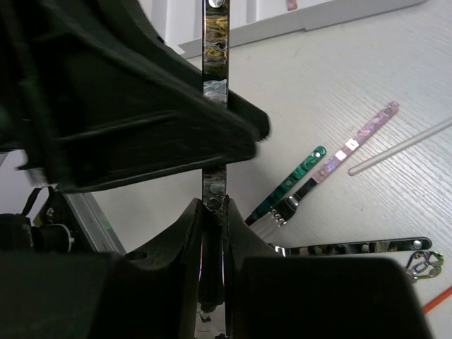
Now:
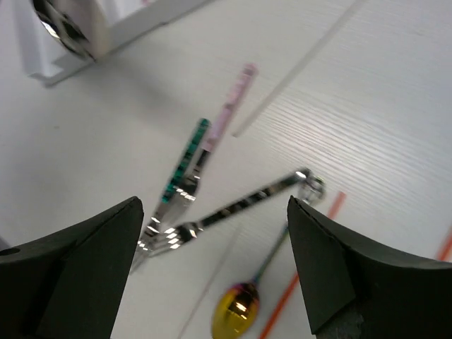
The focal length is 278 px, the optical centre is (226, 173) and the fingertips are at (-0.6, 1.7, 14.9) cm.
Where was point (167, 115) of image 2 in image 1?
[281, 129]
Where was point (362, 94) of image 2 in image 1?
out of view
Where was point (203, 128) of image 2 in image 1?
[318, 156]
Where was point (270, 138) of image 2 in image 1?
[392, 190]
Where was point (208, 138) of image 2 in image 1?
[321, 168]
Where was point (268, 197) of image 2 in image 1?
[371, 253]
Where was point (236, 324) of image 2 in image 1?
out of view
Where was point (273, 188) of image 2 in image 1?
[380, 246]
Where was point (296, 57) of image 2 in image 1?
out of view
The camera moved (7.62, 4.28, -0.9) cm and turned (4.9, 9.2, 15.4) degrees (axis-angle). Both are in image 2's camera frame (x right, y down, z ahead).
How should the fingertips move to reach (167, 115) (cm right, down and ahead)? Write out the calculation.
Match in image 1: (281, 129)
Lens distortion: small
Without the rotation = (281, 129) rotated by (-4.9, -9.2, -15.4) degrees = (226, 147)
Shift in x = 226 - 167 = 59 px
Pixels from centre = 226 - 226 = 0 px
Depth = (focal length * move right - pixels from centre * move ahead) / shift = (278 * 7.62 - 0 * (-0.9)) / 59 = (2118.36 - 0) / 59 = 2118.36 / 59 = 35.9 cm
Right of the camera = (x - centre x) * depth / focal length = (167 - 226) * 35.9 / 278 = -7.6 cm
Down from the camera = (y - centre y) * depth / focal length = (115 - 173) * 35.9 / 278 = -7.5 cm
From the fingertips = (right, down, depth) - fingertips = (-7.6, -7.5, 35.9) - (-0.6, 1.7, 14.9) = (-7.0, -9.2, 21.0) cm
Would the fingertips close on that exact spot? no
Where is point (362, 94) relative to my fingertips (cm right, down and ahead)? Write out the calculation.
Match in image 1: out of view, so can't triangulate
Estimated depth ~ 28.7 cm
Right of the camera ~ 14.3 cm
Down from the camera ~ -8.2 cm
From the fingertips = (right, down, depth) - fingertips = (14.3, -8.2, 28.7) - (-0.6, 1.7, 14.9) = (14.9, -9.9, 13.8) cm
Would the fingertips close on that exact spot? no
